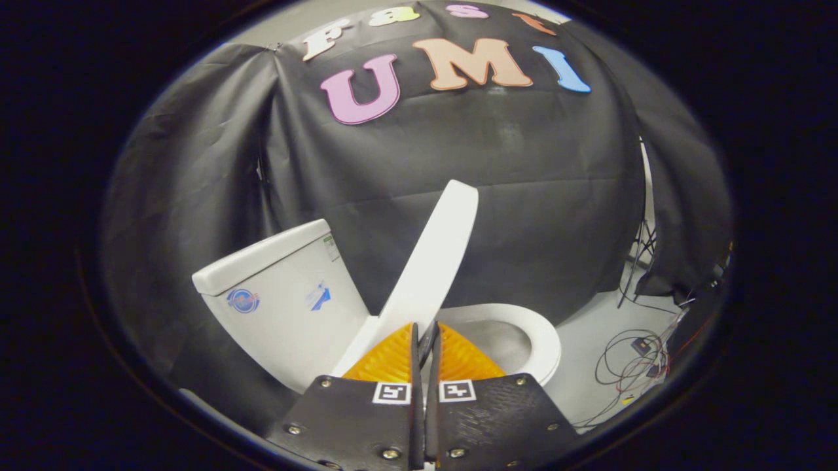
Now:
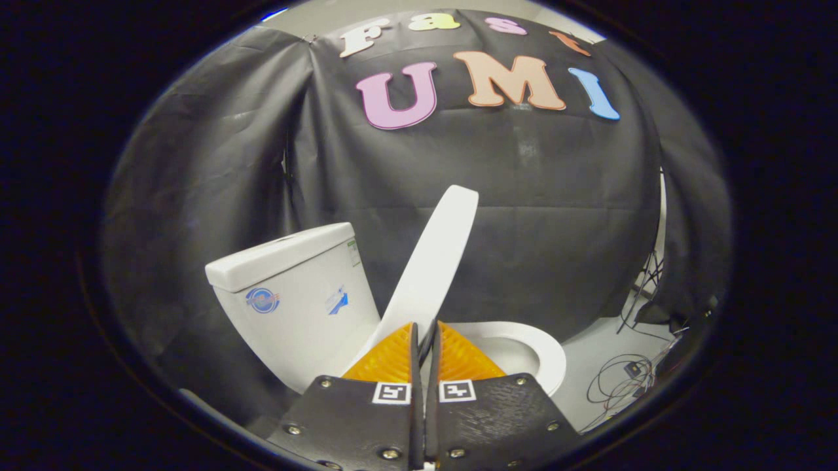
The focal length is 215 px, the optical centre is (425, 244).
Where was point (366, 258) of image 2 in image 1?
[346, 253]
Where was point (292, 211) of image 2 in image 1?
[272, 216]
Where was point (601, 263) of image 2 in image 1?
[590, 236]
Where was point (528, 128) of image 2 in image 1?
[495, 107]
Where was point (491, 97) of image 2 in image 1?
[453, 80]
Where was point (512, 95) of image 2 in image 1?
[475, 76]
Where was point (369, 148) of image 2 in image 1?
[339, 145]
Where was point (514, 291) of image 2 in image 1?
[503, 271]
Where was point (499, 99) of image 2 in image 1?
[462, 81]
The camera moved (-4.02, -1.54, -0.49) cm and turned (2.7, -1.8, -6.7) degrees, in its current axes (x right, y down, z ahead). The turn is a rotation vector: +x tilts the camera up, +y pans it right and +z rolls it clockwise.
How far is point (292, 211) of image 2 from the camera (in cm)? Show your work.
Same point in image 1: (272, 216)
Lens distortion: too large to triangulate
Estimated depth ≈ 64.8 cm
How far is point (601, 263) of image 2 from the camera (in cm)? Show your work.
Same point in image 1: (590, 236)
Lens distortion: too large to triangulate
Estimated depth ≈ 60.3 cm
